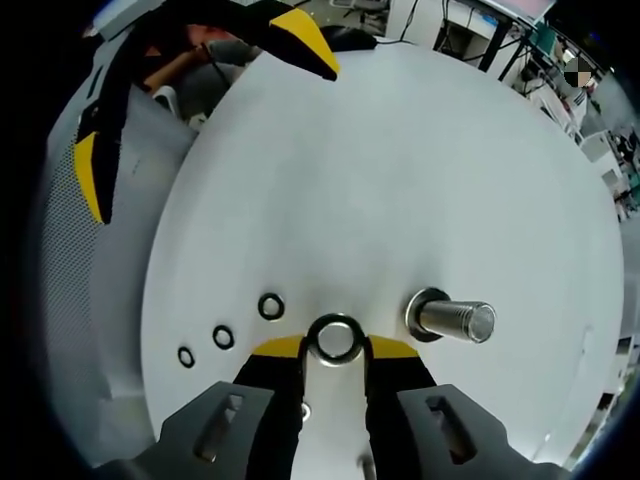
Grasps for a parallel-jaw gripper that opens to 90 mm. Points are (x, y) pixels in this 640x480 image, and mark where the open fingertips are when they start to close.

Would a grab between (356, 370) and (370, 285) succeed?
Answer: No

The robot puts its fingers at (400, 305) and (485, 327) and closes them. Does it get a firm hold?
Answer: Yes

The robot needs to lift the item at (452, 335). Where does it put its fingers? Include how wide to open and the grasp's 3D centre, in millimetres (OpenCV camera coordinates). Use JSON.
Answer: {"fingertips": [[433, 352], [449, 281]], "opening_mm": 40, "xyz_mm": [61, 38, 96]}

